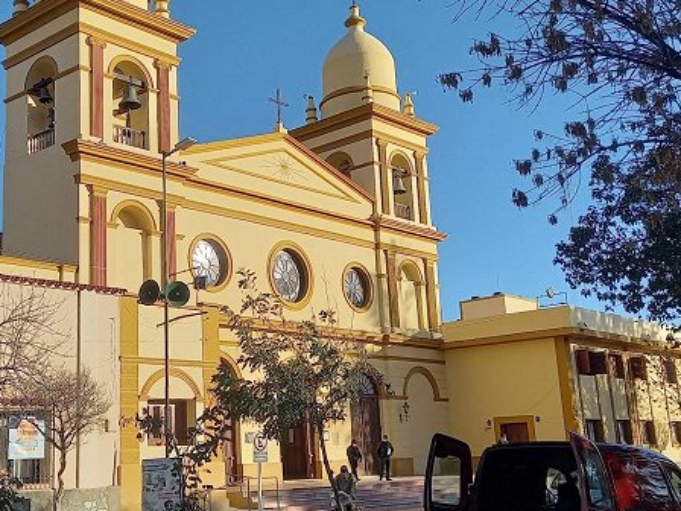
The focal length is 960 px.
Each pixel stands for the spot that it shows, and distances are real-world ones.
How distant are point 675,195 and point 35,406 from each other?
46.5 ft

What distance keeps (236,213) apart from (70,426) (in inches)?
470

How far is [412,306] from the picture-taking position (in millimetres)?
37655

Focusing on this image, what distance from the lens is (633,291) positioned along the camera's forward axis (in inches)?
753

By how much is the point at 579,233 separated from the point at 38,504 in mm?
12588

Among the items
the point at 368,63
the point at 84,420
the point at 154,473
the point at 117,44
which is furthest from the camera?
the point at 368,63

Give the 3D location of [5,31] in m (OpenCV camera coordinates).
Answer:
(-10.21, -6.84, 28.49)

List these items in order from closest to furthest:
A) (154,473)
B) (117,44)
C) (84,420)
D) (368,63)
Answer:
(154,473) → (84,420) → (117,44) → (368,63)

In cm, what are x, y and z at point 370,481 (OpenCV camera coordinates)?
(92, 716, 3079)

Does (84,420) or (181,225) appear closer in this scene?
(84,420)

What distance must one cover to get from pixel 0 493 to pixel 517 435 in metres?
26.2

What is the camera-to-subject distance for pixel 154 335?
82.2 ft

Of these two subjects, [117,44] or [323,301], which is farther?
[323,301]

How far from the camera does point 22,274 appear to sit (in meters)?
22.8

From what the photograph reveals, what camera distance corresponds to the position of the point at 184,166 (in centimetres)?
2844

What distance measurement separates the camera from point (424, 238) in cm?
3842

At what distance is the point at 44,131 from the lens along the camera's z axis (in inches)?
1089

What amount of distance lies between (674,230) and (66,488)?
556 inches

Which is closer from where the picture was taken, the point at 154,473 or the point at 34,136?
the point at 154,473

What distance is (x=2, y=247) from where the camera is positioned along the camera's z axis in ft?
90.7

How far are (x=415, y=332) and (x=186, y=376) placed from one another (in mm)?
13058

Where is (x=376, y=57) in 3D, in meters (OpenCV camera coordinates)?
(1.47, -8.21, 39.77)

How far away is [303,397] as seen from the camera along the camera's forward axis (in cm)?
1786
